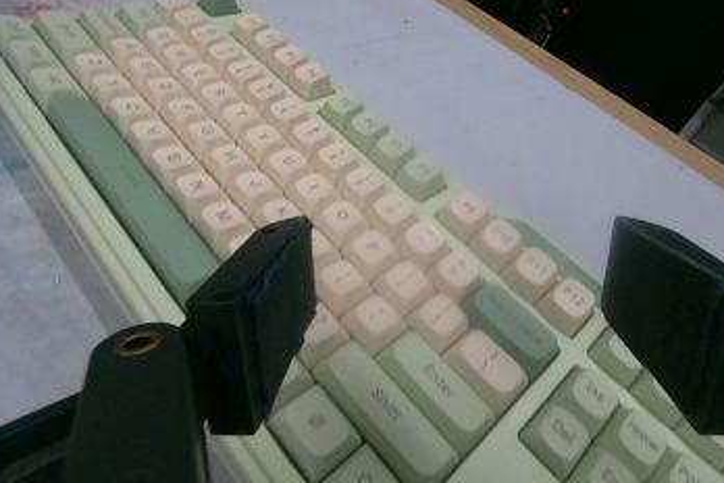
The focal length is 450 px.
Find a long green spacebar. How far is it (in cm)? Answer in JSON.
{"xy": [179, 259], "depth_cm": 15.3}
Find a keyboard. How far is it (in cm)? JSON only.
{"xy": [196, 136], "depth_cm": 19.2}
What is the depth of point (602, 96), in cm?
45.3
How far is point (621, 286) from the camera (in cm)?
9.4
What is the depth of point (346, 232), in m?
0.178
